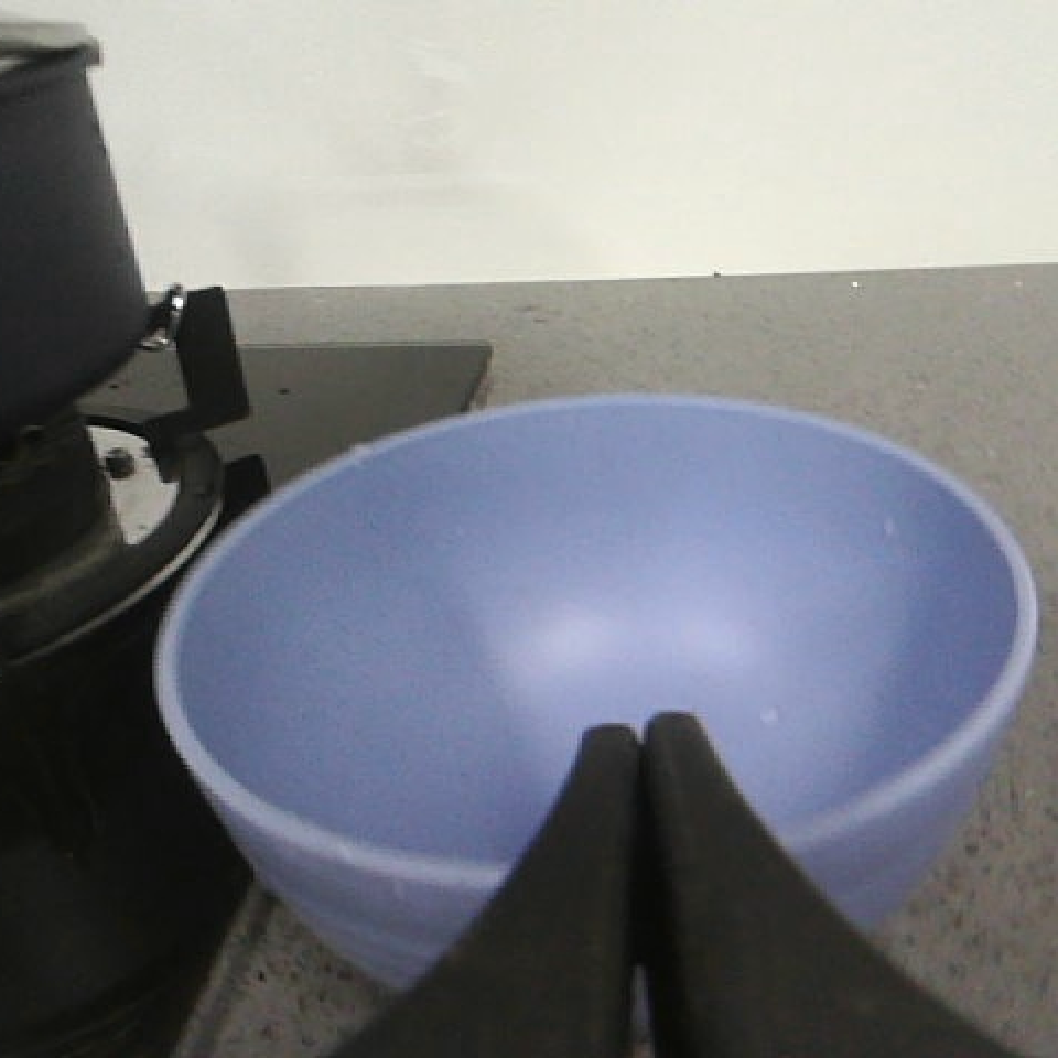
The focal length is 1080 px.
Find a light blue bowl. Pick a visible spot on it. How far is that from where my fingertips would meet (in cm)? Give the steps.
Where the fingertips would meet: at (652, 799), depth ~ 11.7 cm
Light blue bowl: at (389, 655), depth ~ 23.9 cm
Ahead = object depth - fingertip depth = 23.9 - 11.7 = 12.2 cm
Right of the fingertips ~ -5.8 cm
Down from the fingertips ~ 0.1 cm
Total distance = sqrt(ahead**2 + right**2 + down**2) = sqrt(12.2**2 + (-5.8)**2 + 0.1**2) = 13.5 cm
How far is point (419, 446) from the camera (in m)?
0.247
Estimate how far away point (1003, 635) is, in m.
0.177
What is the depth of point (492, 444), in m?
0.256
